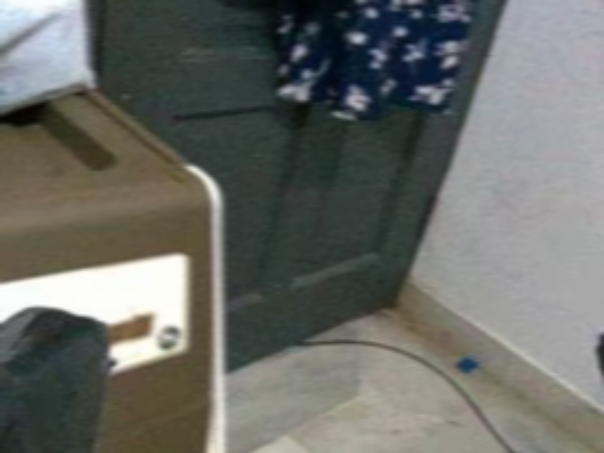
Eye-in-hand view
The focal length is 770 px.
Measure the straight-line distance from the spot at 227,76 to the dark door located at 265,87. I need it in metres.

about 0.074 metres

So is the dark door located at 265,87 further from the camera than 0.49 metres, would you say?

yes

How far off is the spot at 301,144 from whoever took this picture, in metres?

about 1.170 metres

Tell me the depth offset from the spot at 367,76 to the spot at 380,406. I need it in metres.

about 0.301 metres

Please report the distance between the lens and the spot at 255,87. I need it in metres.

about 1.056 metres

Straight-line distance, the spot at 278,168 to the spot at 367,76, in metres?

about 0.220 metres

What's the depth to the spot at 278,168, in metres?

about 1.158 metres

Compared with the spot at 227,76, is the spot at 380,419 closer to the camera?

no

